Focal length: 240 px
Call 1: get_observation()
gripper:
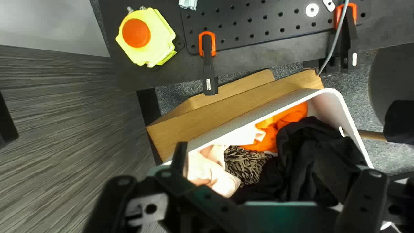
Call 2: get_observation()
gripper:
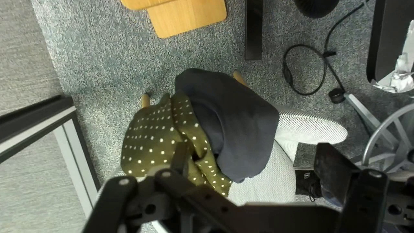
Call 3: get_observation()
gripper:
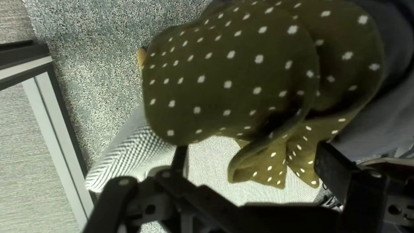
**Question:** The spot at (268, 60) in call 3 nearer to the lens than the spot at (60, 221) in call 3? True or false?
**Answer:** True

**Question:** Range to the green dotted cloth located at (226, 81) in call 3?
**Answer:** 12.3 centimeters

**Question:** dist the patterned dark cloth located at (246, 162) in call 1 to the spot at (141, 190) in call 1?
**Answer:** 46.1 centimeters

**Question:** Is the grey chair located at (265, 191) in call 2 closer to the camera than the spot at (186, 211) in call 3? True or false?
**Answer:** False

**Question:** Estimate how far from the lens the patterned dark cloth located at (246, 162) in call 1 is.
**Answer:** 54.9 centimeters

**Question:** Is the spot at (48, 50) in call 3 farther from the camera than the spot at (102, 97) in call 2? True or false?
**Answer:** False

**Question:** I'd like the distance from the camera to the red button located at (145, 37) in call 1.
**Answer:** 33.4 centimeters

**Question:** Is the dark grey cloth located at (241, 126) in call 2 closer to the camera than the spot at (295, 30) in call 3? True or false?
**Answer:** False

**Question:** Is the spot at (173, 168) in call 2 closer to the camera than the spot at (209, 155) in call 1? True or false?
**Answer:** True

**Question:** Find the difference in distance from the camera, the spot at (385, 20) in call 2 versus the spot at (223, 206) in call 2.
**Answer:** 18.7 centimeters

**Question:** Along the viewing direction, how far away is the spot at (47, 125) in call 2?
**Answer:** 83.0 centimeters

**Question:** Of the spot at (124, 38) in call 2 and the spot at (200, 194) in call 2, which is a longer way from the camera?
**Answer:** The spot at (124, 38) in call 2

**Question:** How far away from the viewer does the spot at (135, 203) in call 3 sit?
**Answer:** 10.5 centimeters

